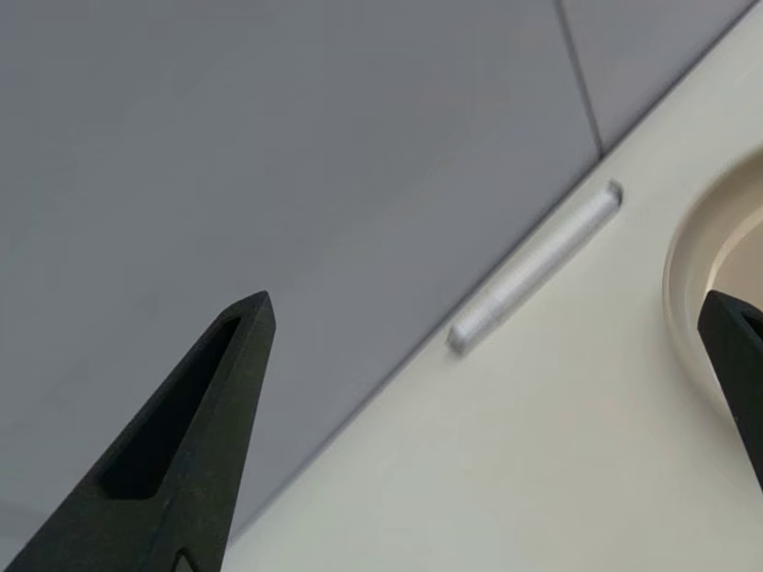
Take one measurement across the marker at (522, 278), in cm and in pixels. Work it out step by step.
Physical span ≈ 16.5 cm
Opposite edges: (450, 346), (620, 187)
Span in pixels = sqrt((620 - 450)^2 + (346 - 187)^2) = 233 px
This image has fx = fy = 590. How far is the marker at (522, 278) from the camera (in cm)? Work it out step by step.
Distance from the camera = focal length * physical span / span in pixels = 590 * 16.5 / 233 = 41.8 cm
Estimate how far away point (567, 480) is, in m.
0.339
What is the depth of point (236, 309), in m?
0.111
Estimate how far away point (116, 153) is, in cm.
25.7
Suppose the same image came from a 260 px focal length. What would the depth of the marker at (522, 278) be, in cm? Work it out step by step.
Distance from the camera = focal length * physical span / span in pixels = 260 * 16.5 / 233 = 18.4 cm
